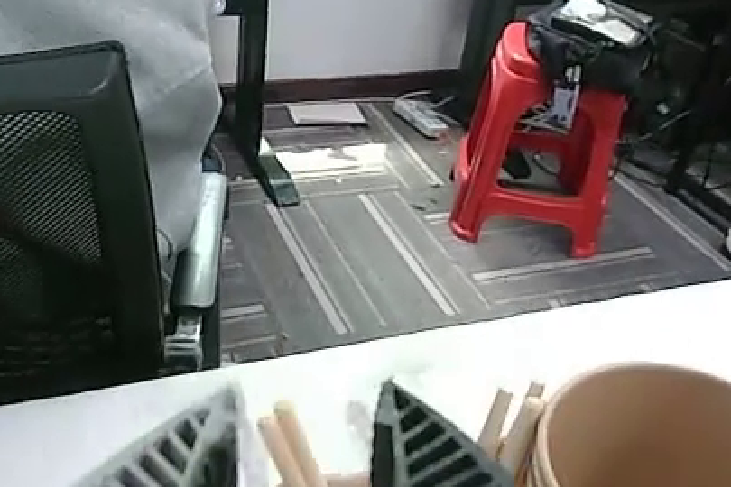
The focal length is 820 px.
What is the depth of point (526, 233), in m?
1.979
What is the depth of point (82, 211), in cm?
49.3
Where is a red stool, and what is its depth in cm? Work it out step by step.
Location: (518, 85)
Edges: (473, 127), (613, 155)
Size in the image = sqrt((613 - 473)^2 + (155 - 127)^2) = 143 px
Physical size ≈ 32.7 cm
Distance = focal length * physical size / size in the image = 820 * 32.7 / 143 = 187.5 cm
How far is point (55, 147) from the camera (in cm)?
45.4
